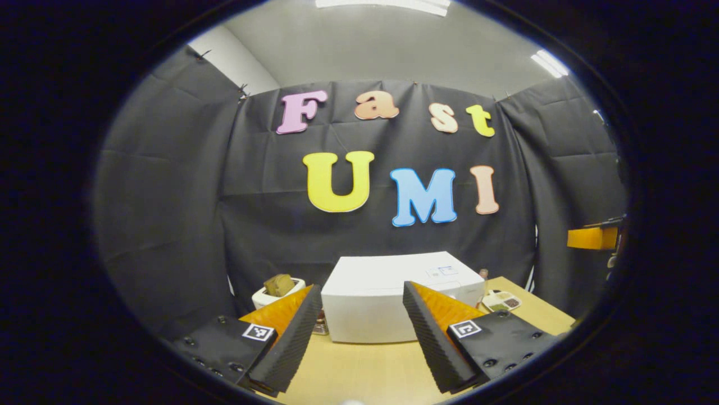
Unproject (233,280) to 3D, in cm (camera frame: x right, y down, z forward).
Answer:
(-71.6, 48.6, 75.0)

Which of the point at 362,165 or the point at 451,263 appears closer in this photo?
the point at 451,263

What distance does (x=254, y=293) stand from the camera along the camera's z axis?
763mm

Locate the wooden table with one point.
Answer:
(359,365)

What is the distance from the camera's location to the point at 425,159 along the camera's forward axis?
2.868 feet

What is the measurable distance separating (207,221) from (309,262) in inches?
22.52

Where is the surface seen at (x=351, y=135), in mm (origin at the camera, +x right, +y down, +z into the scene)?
(-39, -422, 883)

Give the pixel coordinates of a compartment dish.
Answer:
(503, 300)

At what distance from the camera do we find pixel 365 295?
38.2 centimetres

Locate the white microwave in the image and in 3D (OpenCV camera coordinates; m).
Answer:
(387, 298), at (0.069, 0.253, 0.376)

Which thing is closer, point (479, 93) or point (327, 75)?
point (479, 93)

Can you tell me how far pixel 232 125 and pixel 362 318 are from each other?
4.171 ft

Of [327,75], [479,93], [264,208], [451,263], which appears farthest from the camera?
[327,75]

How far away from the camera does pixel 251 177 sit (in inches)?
31.34

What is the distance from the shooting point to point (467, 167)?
0.873 meters

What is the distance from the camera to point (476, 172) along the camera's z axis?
0.863 meters

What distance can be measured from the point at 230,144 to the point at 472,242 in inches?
60.10

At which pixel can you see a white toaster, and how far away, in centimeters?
[264, 298], 44.9 centimeters

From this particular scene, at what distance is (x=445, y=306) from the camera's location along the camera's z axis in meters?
0.090

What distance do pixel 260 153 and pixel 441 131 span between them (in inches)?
40.64

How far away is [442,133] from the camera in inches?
35.00
